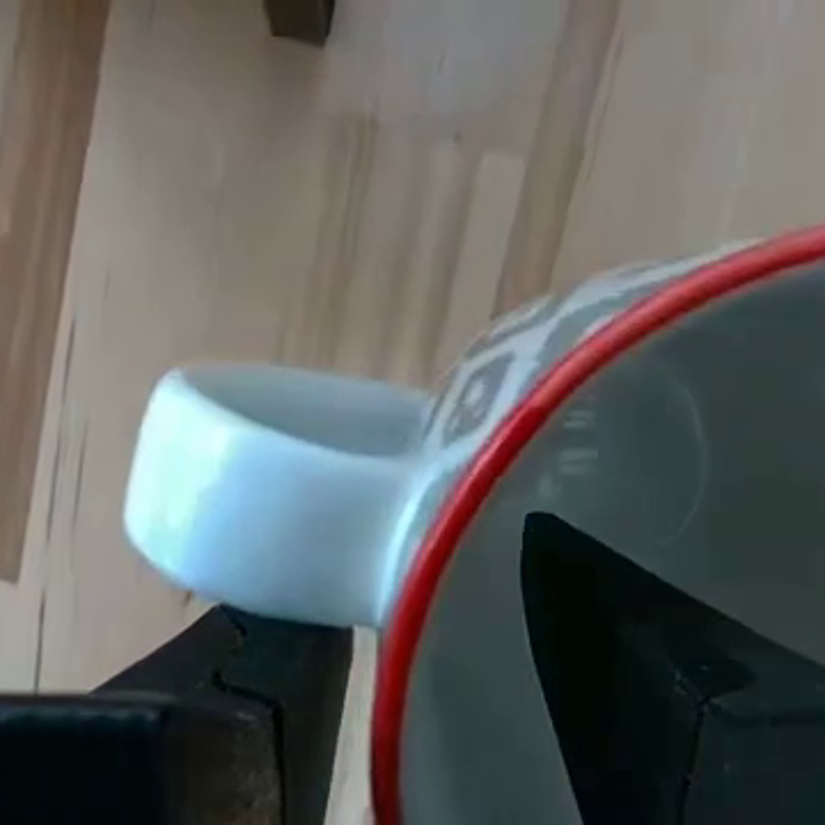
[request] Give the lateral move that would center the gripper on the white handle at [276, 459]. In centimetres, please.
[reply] left: 1.9 cm
